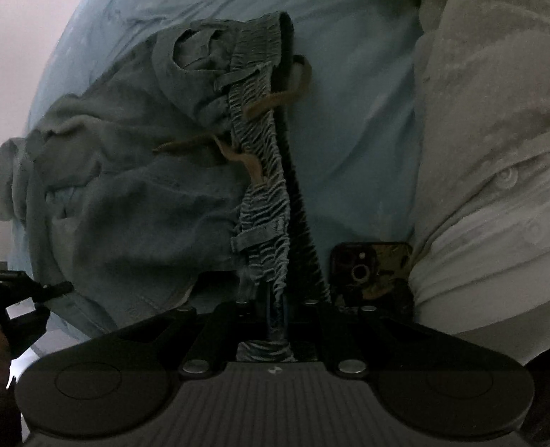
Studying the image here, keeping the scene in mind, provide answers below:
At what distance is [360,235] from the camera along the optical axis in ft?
0.709

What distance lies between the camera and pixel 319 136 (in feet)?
0.790

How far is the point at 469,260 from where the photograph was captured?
0.077m

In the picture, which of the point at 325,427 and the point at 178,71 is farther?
the point at 178,71

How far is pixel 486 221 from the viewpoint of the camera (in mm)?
71

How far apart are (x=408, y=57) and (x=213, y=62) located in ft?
0.660

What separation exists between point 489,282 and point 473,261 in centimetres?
1.1

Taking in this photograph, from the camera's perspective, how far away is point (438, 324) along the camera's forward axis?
8.8 cm

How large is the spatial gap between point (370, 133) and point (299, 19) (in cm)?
18.7

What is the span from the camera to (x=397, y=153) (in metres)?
0.211

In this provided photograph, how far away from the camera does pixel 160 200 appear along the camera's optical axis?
0.767ft

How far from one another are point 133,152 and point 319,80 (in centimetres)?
22.7

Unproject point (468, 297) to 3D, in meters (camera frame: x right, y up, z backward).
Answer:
(0.071, -0.027, -0.075)

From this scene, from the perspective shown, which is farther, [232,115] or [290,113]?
[290,113]

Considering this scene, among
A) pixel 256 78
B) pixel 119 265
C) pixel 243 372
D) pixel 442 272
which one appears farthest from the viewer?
pixel 119 265

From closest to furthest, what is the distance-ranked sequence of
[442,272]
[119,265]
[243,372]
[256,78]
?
[243,372] → [442,272] → [256,78] → [119,265]

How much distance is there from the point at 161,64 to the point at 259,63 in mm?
125

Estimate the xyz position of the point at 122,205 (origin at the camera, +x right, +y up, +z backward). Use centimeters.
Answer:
(-15.3, 1.8, -23.4)

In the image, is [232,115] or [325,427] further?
[232,115]

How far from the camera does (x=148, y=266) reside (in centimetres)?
23.1

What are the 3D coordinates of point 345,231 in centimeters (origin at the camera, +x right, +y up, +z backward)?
(6.0, -0.7, -22.2)

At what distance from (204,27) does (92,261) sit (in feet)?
0.963

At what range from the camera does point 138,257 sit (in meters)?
0.228
